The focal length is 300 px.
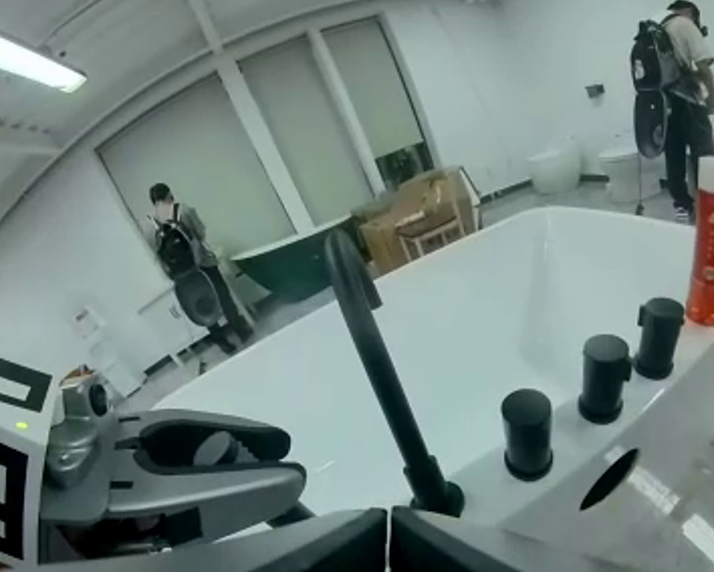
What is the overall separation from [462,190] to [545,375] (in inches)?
66.29

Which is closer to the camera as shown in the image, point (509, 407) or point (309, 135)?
point (509, 407)

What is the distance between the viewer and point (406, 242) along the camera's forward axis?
2179mm

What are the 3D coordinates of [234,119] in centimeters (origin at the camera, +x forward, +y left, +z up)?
(324.6, 134.3, 186.0)

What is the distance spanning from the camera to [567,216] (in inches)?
32.48

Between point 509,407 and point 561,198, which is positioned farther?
point 561,198

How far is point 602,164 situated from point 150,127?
4545mm

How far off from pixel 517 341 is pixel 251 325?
2780 mm

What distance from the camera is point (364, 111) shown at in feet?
11.433

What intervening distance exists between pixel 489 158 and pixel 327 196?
209.0cm

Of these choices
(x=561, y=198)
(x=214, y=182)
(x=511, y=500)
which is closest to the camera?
(x=511, y=500)

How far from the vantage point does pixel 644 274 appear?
58.1 centimetres

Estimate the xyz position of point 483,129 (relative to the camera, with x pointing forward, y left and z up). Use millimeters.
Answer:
(3612, -1516, 2041)

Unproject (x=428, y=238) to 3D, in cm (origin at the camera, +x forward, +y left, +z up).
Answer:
(204.4, -47.3, 32.8)

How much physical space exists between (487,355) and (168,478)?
3.247 feet

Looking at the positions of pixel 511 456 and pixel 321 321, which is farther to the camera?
pixel 321 321

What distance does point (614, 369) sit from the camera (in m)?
0.207

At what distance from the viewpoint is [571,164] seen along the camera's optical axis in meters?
2.998

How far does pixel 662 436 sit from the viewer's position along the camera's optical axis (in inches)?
9.54

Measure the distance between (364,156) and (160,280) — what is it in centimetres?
276.4

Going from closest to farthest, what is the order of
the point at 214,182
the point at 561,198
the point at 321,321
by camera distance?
the point at 321,321
the point at 561,198
the point at 214,182

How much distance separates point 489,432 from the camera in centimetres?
78.4

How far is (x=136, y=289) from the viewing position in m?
3.405
